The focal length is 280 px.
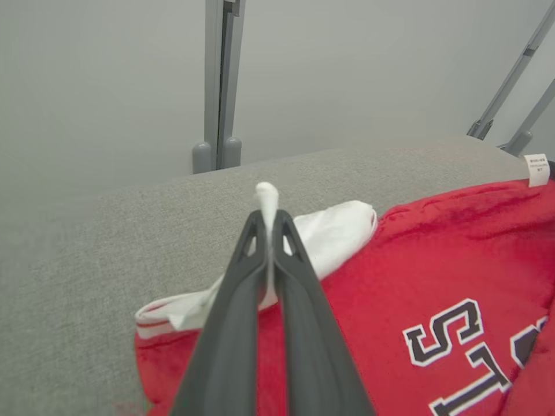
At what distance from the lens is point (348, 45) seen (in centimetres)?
58.8

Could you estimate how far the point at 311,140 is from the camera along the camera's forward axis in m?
0.728

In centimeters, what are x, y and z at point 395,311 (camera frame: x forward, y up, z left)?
(19.3, -7.0, -8.0)

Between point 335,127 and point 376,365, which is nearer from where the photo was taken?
point 376,365

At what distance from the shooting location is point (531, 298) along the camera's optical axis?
0.215m

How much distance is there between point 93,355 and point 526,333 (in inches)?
10.86

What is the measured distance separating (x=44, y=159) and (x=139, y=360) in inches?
18.22

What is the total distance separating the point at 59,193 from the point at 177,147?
0.736 feet

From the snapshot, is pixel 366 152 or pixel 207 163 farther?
pixel 207 163

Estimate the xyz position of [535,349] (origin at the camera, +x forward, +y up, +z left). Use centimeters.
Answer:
(18.1, -9.4, -17.0)

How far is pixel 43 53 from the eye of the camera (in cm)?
36.6

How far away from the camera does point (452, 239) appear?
0.820ft

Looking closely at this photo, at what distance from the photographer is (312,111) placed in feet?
2.183

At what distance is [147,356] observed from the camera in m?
0.154

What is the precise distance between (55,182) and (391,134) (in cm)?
85.3

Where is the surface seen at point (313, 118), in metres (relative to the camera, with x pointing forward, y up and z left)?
(0.682, 0.218, -0.088)

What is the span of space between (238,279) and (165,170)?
55.7 centimetres

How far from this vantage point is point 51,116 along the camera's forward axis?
1.376 ft

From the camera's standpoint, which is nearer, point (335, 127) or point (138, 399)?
point (138, 399)

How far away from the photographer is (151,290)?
0.186m

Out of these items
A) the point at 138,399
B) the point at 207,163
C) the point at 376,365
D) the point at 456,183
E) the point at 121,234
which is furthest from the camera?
the point at 207,163

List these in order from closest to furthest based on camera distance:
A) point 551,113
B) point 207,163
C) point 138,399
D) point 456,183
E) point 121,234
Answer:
point 138,399, point 121,234, point 456,183, point 207,163, point 551,113

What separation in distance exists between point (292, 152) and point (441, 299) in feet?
1.849
